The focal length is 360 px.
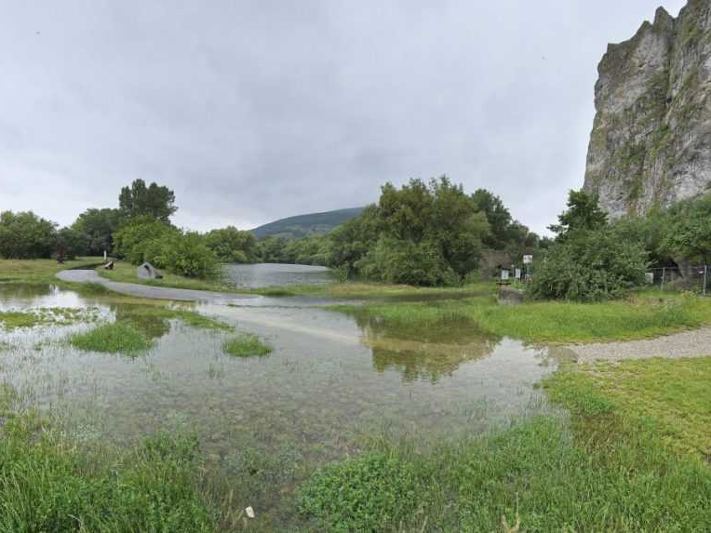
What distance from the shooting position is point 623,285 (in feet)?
72.4

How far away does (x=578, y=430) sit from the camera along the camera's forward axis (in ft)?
20.9

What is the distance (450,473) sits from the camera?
193 inches

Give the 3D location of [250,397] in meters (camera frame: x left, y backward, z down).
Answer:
(2.26, -7.44, 2.79)

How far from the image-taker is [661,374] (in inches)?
363

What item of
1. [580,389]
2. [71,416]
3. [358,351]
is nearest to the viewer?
[71,416]

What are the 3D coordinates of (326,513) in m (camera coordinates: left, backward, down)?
(0.35, -4.00, 2.76)

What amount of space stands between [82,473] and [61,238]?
79.2 metres

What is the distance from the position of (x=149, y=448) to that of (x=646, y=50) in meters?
94.8

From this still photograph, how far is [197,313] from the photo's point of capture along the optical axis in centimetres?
1797

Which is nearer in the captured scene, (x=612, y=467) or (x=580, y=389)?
(x=612, y=467)

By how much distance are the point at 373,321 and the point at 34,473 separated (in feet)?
49.5

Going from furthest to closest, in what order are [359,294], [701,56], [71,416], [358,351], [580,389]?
[701,56]
[359,294]
[358,351]
[580,389]
[71,416]

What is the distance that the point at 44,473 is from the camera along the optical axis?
3736mm

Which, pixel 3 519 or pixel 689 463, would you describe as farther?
pixel 689 463

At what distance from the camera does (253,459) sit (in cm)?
503

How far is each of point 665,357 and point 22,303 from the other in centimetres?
2847

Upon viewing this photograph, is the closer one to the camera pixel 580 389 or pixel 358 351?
pixel 580 389

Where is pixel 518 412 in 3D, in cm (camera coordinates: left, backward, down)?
(-309, -728, 282)

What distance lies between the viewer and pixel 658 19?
69096 mm

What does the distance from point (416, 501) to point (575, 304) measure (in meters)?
18.1

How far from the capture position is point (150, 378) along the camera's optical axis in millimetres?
8181

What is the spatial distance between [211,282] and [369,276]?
788 inches
